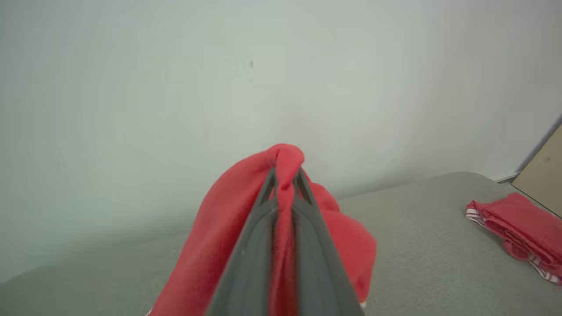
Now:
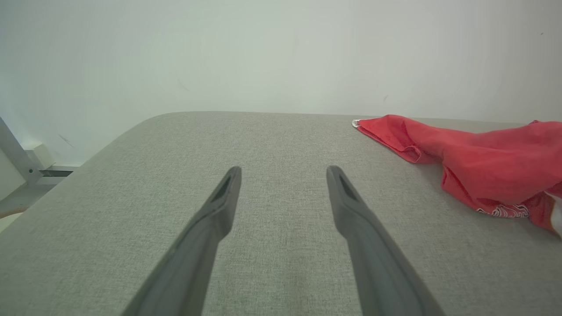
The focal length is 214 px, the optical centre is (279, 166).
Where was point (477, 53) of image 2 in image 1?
[405, 116]
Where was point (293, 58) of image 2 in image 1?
[211, 151]
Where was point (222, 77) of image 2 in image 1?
[106, 190]
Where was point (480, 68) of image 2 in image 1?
[408, 128]
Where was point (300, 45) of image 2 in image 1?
[217, 136]
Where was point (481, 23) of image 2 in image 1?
[410, 88]
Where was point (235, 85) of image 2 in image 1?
[130, 194]
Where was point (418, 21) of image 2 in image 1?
[352, 94]
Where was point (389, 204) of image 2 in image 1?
out of view
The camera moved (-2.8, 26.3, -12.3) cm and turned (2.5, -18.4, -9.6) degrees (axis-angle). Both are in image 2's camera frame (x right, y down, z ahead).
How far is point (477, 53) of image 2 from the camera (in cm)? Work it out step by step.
Match in image 1: (405, 116)
Lens distortion: too large to triangulate
Depth by eye: about 53.8 cm
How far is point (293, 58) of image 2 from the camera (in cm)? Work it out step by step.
Match in image 1: (211, 151)
Lens distortion: small
Corrected for the turn = (211, 151) rotated by (-2.5, 18.4, 9.6) degrees = (284, 156)
Parallax in y = 156 - 58 = 98 px
Pixels from centre = 156 - 166 = -10 px
Depth = (focal length * move down - pixels from centre * move ahead) / parallax = (214 * 26.3 - (-10) * (-12.3)) / 98 = (5628.2 - 123) / 98 = 5505.2 / 98 = 56.2 cm
